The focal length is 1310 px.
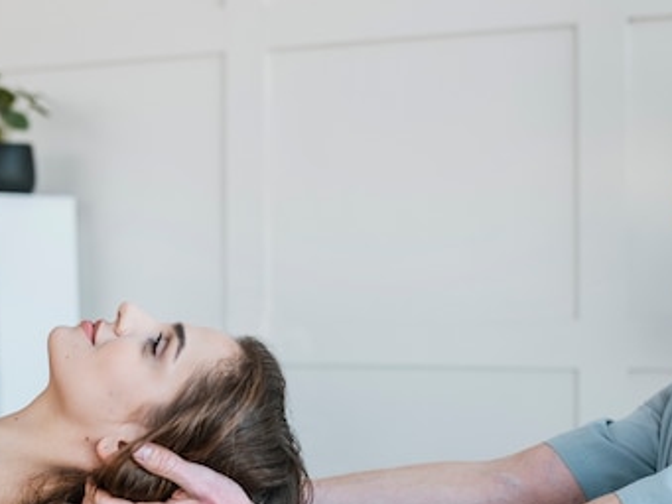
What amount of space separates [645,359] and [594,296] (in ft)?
0.60

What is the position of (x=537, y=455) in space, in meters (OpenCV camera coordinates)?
(0.27, 0.27, 1.76)

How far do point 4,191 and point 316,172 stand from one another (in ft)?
2.60

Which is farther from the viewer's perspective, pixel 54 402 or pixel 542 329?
pixel 542 329

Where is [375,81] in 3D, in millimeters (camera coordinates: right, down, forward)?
(95, -412, 3191)

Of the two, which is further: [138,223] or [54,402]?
[138,223]

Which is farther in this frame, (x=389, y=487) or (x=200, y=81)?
(x=200, y=81)

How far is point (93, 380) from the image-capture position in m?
1.54

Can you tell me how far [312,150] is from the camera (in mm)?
3254

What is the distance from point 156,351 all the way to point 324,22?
1.82 metres

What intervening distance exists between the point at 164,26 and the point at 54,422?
2.00 meters

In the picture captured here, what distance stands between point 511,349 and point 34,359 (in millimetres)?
1190

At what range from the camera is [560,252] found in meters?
3.04

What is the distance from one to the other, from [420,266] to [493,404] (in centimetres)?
37

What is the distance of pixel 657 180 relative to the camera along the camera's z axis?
295cm

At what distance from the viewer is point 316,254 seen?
3.25m

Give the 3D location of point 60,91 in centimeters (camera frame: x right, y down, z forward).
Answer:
(-74, -43, 352)

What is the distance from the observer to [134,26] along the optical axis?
342 cm

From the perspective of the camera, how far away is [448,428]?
123 inches

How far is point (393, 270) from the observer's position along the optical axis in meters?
3.18

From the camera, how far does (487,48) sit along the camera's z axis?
309 centimetres
